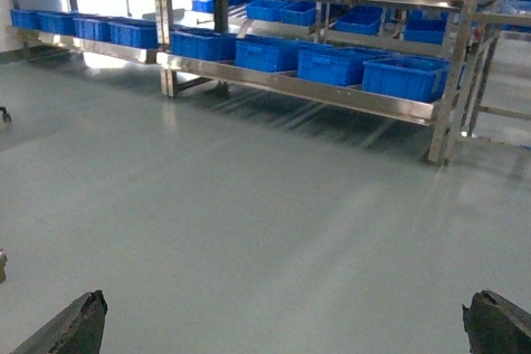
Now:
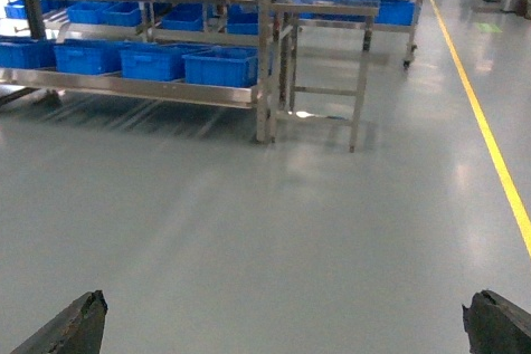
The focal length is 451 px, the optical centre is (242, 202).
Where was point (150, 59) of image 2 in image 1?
[328, 62]
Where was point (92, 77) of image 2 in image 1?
[265, 74]
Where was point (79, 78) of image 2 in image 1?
[255, 74]
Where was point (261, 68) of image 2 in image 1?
[449, 83]
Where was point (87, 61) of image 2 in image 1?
[265, 58]
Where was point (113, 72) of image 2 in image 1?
[287, 71]
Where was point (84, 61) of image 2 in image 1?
[262, 58]
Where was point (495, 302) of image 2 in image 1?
on the gripper
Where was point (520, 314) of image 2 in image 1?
on the gripper
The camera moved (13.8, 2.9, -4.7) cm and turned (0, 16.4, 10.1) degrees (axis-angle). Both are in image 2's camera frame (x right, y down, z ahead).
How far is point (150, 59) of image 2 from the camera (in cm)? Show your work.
In image 1: (328, 62)
Lens distortion: small
Corrected for the turn = (328, 62) rotated by (0, -16.4, -10.1) degrees = (173, 61)
Shift in x = 173 - 150 = 23 px
Pixels from centre = 173 - 242 = -69 px
Depth = (focal length × move right - pixels from centre × move ahead) / shift = (451 × 13.8 - (-69) × (-4.7)) / 23 = (6223.8 - 324.3) / 23 = 5899.5 / 23 = 256.5 cm
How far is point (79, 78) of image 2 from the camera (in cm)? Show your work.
In image 1: (255, 74)
Lens distortion: small
Corrected for the turn = (255, 74) rotated by (0, -16.4, -10.1) degrees = (100, 80)
Shift in x = 100 - 79 = 21 px
Pixels from centre = 100 - 242 = -142 px
Depth = (focal length × move right - pixels from centre × move ahead) / shift = (451 × 13.8 - (-142) × (-4.7)) / 21 = (6223.8 - 667.4) / 21 = 5556.4 / 21 = 264.6 cm
